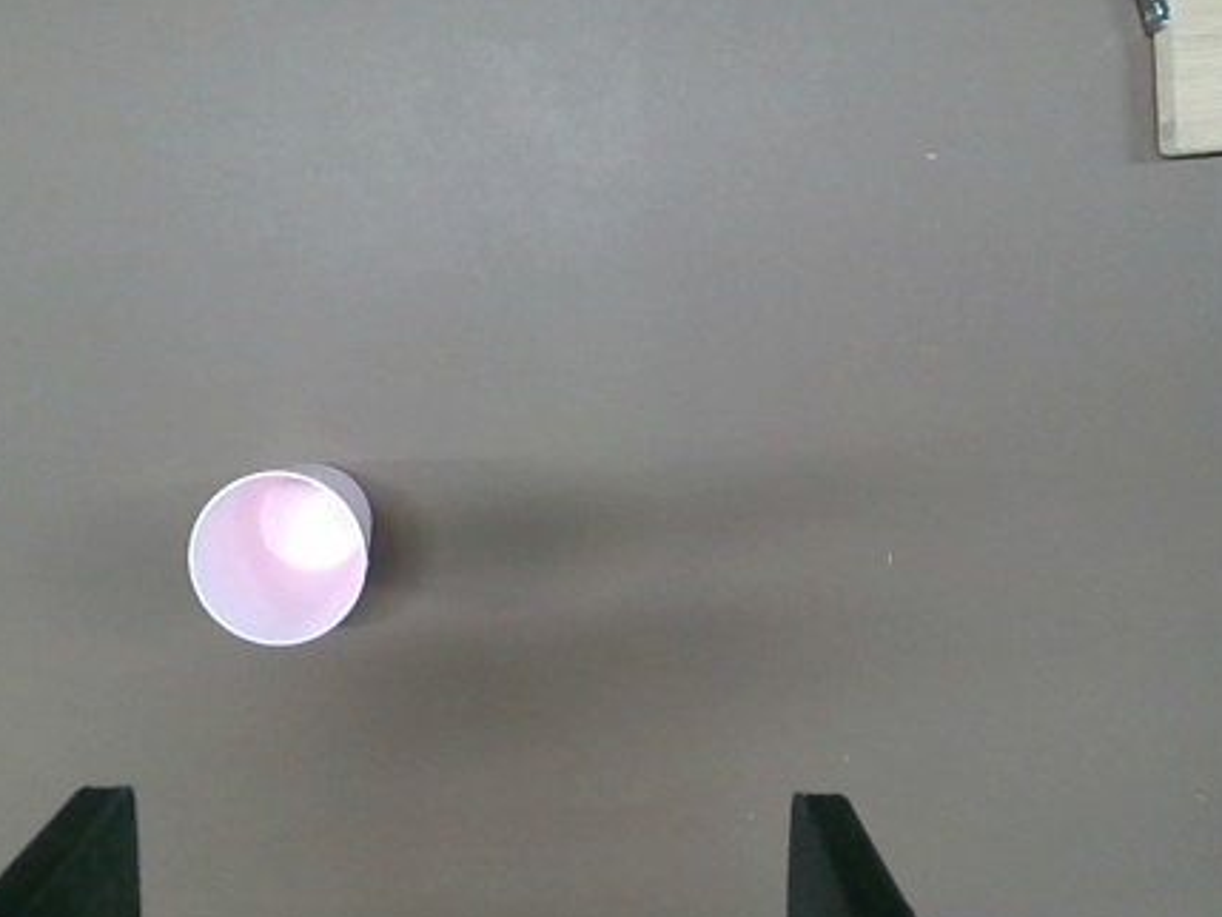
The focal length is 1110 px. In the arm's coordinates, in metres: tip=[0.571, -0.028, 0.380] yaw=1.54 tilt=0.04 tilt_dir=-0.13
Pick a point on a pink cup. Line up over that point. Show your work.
Pink cup: pixel (280, 545)
Where the gripper would land: (522, 423)
Error right in the image ~ -0.120 m
Error up in the image ~ -0.057 m
Image right, in the arm's axes = (cos(yaw), sin(yaw)) = (cos(1.54), sin(1.54)) = (0.031, 1.000)
Image up, in the arm's axes = (-sin(yaw), cos(yaw)) = (-1.000, 0.031)
Move = error right * image right + error up * image up = -0.120 * (0.031, 1.000) + (-0.057) * (-1.000, 0.031) = (0.053, -0.122) m
Goal = tip + move = (0.571, -0.028) + (0.053, -0.122) = (0.624, -0.150) m
Length of the move = sqrt(0.053**2 + (-0.122)**2) = 0.133 m
Lined up before the move (within 0.02 m)? 0.133 >= 0.02, so no
